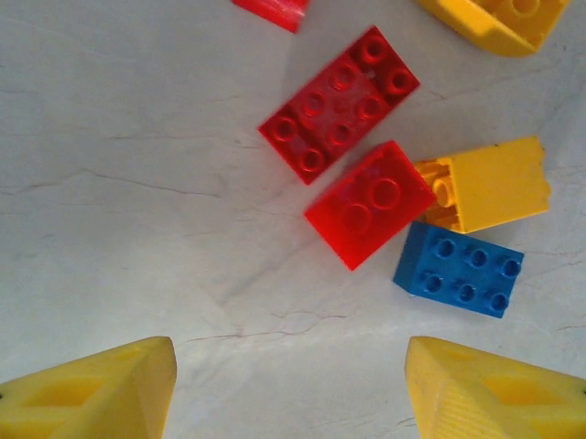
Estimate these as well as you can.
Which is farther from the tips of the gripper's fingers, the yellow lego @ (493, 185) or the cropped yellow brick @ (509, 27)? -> the cropped yellow brick
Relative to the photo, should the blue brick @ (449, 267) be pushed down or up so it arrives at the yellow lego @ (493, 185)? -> up
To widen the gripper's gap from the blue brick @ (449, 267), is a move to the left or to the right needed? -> left
